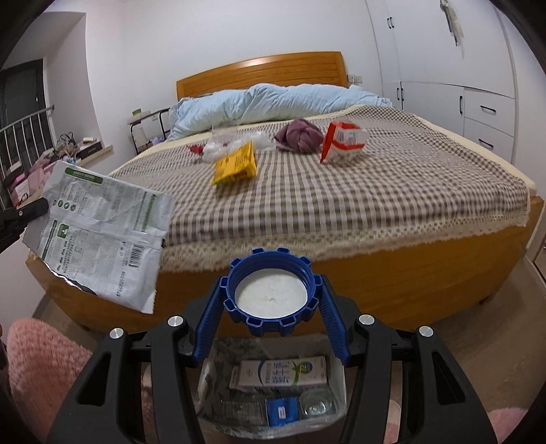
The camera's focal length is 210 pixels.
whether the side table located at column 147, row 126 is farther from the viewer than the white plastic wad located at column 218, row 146 Yep.
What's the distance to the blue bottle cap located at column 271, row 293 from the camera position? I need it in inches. 4.2 inches.
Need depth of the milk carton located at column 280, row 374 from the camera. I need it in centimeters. 37.9 centimeters.
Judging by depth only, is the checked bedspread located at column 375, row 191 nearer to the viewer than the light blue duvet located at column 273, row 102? Yep.
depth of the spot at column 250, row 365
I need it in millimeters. 412 millimeters.
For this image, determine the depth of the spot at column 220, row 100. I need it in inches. 44.5 inches.
